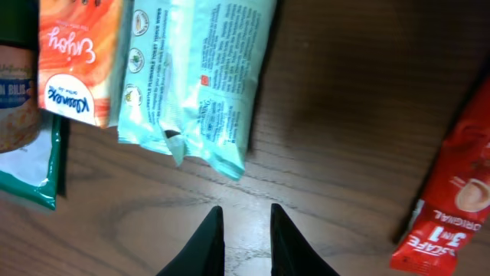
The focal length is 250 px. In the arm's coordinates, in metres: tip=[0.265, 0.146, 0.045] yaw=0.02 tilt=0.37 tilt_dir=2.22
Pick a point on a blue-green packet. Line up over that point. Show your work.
Blue-green packet: at (29, 164)
Spot straight below the gripper: (264, 181)
Gap right in the image ≈ -0.170 m
Gap up in the image ≈ 0.002 m
Image right, in the arm's axes = (cos(yaw), sin(yaw)) = (cos(0.02), sin(0.02)) = (1.000, 0.020)
Image up, in the arm's axes = (-sin(yaw), cos(yaw)) = (-0.020, 1.000)
Move = gap right × image right + gap up × image up = -0.170 × (1.000, 0.020) + 0.002 × (-0.020, 1.000) = (-0.170, -0.001) m
Goal = tip + move = (0.265, 0.146) + (-0.170, -0.001) = (0.095, 0.145) m
Distance to move = √((-0.170)² + (-0.001)²) = 0.170 m
Lined up to begin with (within 0.02 m)? 0.170 ≥ 0.02, so no
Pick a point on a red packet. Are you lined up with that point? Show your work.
Red packet: at (452, 211)
Spot straight below the gripper: (264, 181)
Gap right in the image ≈ 0.093 m
Gap up in the image ≈ -0.004 m
Image right, in the arm's axes = (cos(yaw), sin(yaw)) = (cos(0.02), sin(0.02)) = (1.000, 0.020)
Image up, in the arm's axes = (-sin(yaw), cos(yaw)) = (-0.020, 1.000)
Move = gap right × image right + gap up × image up = 0.093 × (1.000, 0.020) + (-0.004) × (-0.020, 1.000) = (0.093, -0.002) m
Goal = tip + move = (0.265, 0.146) + (0.093, -0.002) = (0.358, 0.144) m
Distance to move = √(0.093² + (-0.002)²) = 0.093 m
Lined up (within 0.02 m)? 0.093 ≥ 0.02, so no
